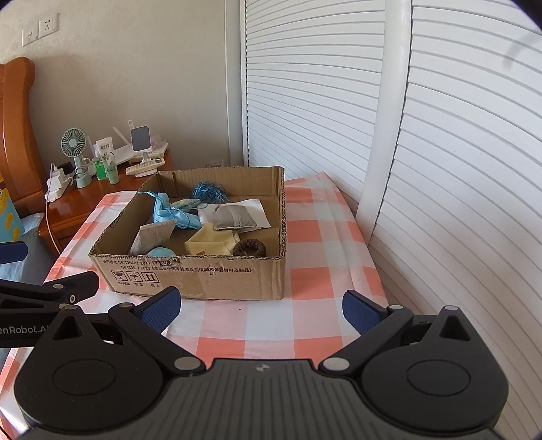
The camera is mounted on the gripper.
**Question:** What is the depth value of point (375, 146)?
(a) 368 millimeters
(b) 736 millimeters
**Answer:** a

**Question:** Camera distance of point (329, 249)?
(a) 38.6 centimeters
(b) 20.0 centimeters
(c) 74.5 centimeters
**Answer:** a

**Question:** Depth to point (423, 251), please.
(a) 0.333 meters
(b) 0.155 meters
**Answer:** a

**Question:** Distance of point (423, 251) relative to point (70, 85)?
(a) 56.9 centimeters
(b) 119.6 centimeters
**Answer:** b

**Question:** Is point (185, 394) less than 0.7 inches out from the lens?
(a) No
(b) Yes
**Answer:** a

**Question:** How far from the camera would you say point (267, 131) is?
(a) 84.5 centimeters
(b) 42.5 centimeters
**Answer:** a

